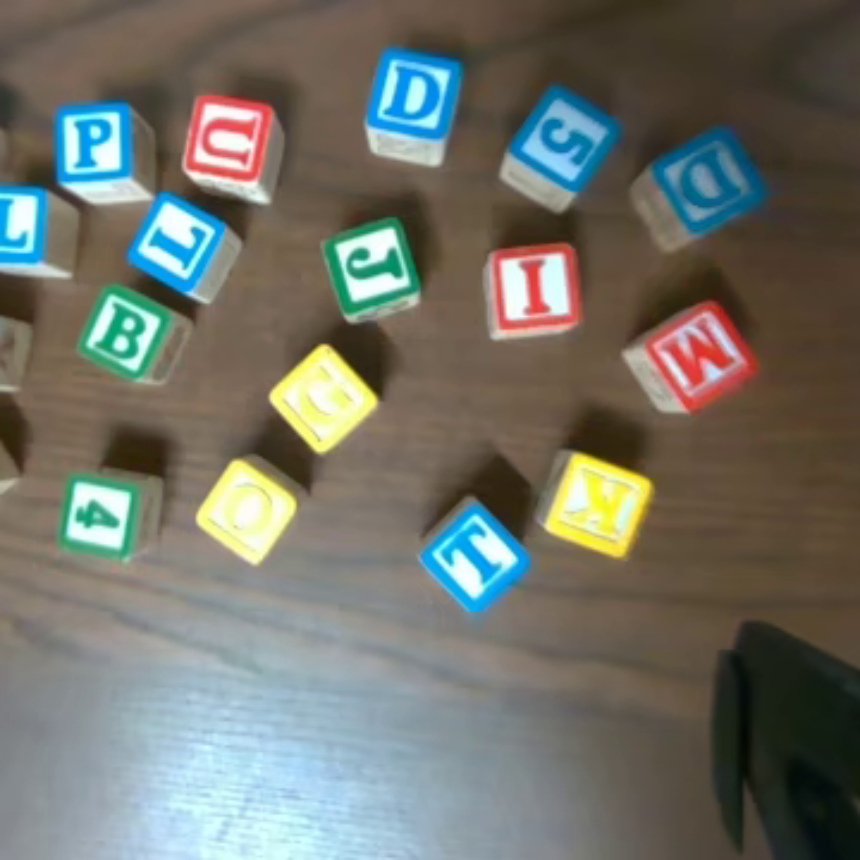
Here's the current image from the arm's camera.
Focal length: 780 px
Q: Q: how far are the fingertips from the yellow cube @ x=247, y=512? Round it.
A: The distance from the fingertips to the yellow cube @ x=247, y=512 is 0.20 m.
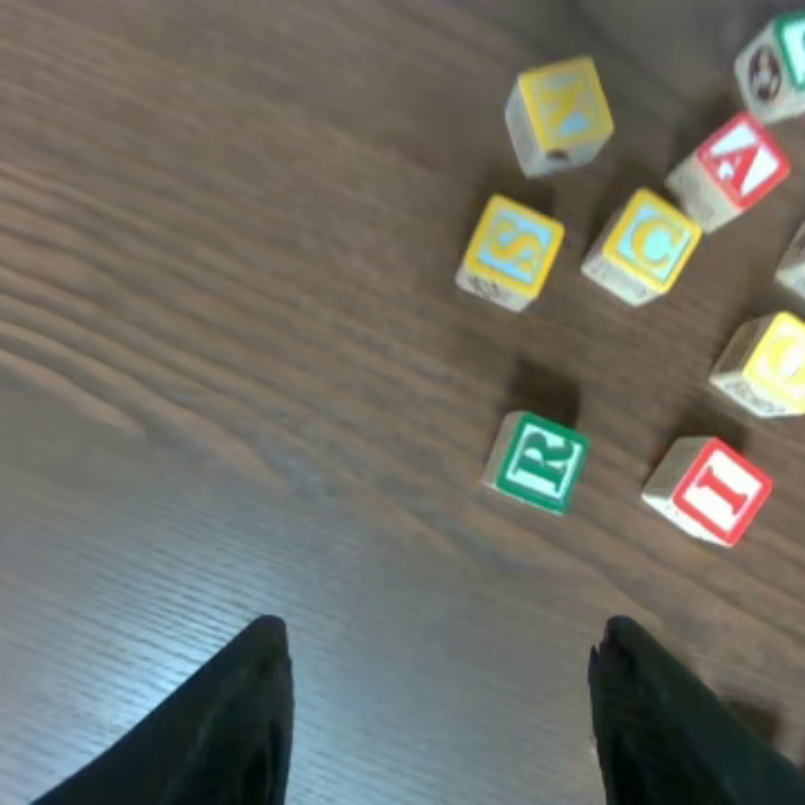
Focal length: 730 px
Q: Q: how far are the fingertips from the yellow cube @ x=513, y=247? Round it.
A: The distance from the fingertips to the yellow cube @ x=513, y=247 is 0.20 m.
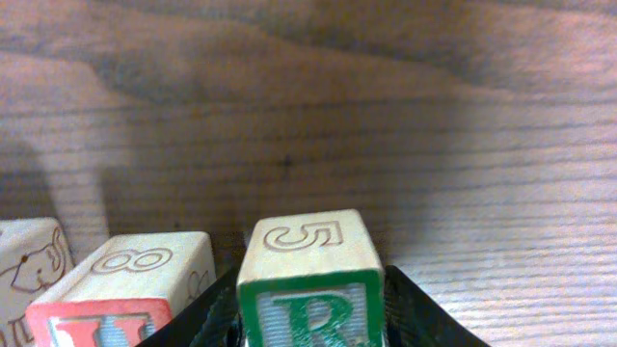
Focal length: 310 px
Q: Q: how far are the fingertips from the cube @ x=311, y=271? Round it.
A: The distance from the fingertips to the cube @ x=311, y=271 is 0.03 m.
